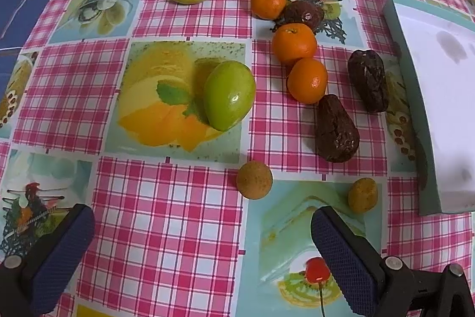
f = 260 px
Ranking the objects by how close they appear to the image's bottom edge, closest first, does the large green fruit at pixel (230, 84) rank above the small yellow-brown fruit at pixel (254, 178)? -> no
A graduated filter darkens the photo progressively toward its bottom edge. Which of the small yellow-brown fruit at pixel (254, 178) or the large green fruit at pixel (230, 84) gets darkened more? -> the small yellow-brown fruit
